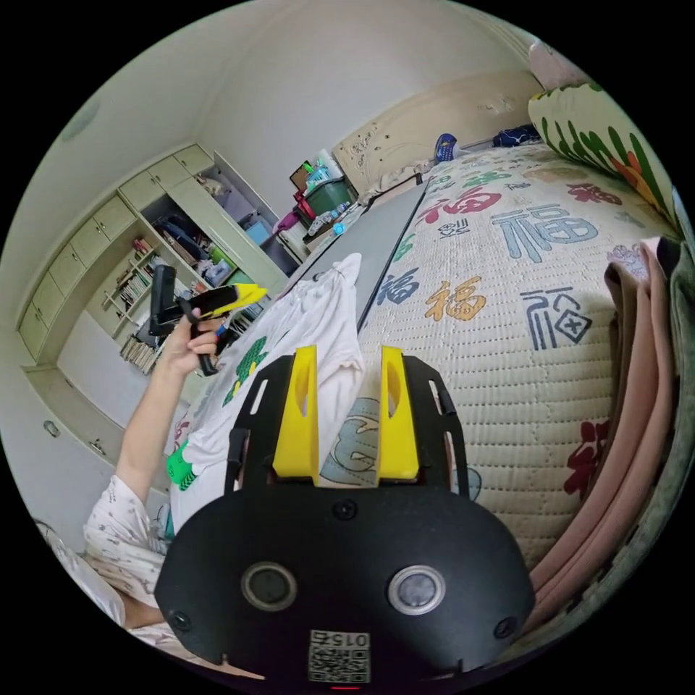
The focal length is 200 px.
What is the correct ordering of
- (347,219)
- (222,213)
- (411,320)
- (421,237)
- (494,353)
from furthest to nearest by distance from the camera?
(222,213) > (347,219) > (421,237) > (411,320) > (494,353)

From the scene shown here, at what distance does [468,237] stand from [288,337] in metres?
0.41

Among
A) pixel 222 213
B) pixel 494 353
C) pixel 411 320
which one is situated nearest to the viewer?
pixel 494 353

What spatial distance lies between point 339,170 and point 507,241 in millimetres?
2438

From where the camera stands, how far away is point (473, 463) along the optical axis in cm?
12.2

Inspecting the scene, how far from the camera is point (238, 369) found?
1.966 ft

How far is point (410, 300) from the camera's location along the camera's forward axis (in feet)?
0.94

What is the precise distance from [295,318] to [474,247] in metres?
0.44

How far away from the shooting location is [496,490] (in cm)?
9.9

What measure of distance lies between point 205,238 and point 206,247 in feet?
0.48

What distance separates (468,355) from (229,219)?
3467 millimetres

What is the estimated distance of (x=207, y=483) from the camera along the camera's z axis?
0.993 ft

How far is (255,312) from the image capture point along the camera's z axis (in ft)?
9.48

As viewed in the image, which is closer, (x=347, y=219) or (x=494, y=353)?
(x=494, y=353)

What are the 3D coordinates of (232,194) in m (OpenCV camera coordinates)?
(-1.860, -2.564, 2.412)

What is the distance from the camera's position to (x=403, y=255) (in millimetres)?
396

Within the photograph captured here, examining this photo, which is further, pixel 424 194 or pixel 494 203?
pixel 424 194

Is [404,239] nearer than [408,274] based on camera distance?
No

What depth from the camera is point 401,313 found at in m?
0.28

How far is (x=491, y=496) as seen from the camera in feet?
0.32

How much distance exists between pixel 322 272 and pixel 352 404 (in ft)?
1.73

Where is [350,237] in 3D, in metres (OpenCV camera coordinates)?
(0.015, -0.542, 0.872)

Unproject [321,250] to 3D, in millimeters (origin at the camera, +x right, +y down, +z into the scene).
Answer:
(-164, -650, 1198)
